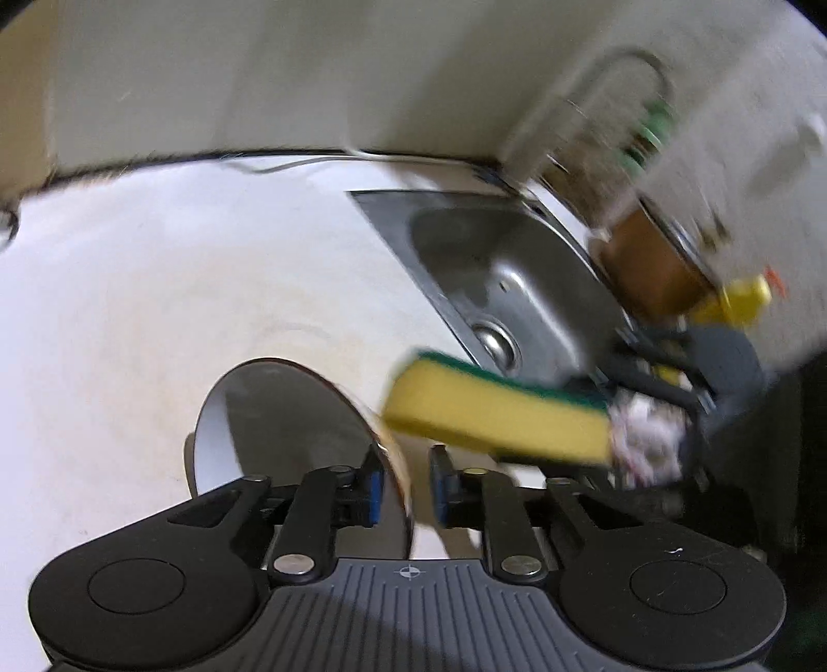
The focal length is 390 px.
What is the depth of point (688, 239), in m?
0.665
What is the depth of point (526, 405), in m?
0.165
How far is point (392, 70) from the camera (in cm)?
33.2
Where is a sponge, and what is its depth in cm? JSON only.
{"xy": [440, 397], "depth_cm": 15.5}
